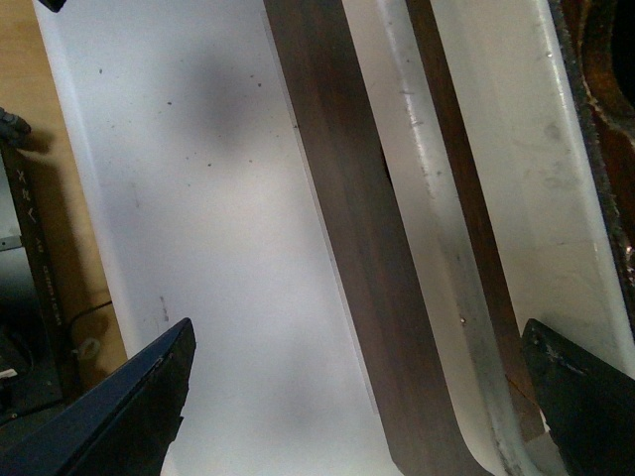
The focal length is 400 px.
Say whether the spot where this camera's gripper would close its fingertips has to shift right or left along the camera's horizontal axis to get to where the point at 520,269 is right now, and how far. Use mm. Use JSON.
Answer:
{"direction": "right", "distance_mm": 45}

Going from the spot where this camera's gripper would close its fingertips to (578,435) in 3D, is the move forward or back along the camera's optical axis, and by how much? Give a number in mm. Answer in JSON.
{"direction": "back", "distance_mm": 19}

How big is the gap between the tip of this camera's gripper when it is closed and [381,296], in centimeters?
9.2

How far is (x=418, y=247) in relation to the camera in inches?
3.46

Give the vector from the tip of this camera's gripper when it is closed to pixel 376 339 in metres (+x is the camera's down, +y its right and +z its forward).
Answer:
(0.030, 0.024, 0.112)

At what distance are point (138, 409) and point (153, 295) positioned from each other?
6.14 inches

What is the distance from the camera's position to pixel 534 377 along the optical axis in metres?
0.096

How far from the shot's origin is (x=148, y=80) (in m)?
0.225

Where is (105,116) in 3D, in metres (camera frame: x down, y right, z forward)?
(-0.070, -0.118, 0.217)

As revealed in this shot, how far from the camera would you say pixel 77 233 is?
2.915 feet

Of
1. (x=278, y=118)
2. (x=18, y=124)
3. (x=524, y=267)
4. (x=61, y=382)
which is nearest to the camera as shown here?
(x=524, y=267)

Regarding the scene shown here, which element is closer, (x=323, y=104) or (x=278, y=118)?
(x=323, y=104)

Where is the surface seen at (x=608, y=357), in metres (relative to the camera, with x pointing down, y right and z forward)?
(0.025, 0.064, 0.086)

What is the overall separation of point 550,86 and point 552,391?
6.7 centimetres

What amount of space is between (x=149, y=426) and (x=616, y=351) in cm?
9.9

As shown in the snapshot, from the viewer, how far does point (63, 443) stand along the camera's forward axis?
6.0 cm

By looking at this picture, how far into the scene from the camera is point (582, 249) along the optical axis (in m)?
0.085

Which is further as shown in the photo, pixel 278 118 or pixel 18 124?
pixel 18 124

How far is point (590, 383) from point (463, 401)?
25 mm

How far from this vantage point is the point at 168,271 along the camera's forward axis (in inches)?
8.70

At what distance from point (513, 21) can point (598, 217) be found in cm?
4.6

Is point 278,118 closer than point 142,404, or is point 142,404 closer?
point 142,404

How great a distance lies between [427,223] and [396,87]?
29mm

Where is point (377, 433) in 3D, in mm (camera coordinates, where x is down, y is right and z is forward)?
(122, 38, 251)

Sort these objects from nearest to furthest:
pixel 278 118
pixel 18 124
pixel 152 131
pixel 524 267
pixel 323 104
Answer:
pixel 524 267 → pixel 323 104 → pixel 152 131 → pixel 278 118 → pixel 18 124

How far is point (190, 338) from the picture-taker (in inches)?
3.82

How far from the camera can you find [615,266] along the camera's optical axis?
0.083 m
